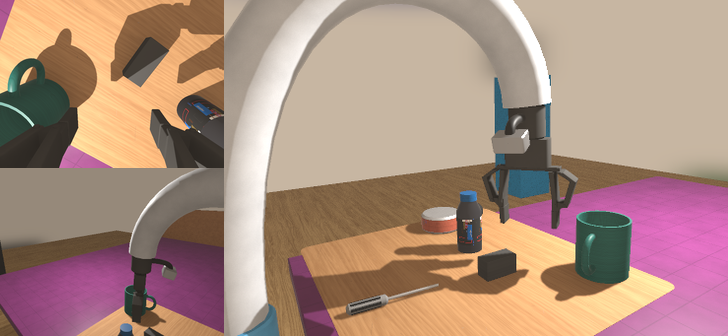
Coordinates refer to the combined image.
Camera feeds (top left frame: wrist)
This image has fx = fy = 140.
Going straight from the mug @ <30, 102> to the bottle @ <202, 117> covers 19.0cm.
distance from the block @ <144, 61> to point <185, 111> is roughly 9.3cm
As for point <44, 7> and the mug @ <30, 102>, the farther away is point <44, 7>.
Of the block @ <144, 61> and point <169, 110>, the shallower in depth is the block @ <144, 61>.
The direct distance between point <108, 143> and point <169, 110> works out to 11.7cm.
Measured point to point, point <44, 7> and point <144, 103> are 19.4cm apart.
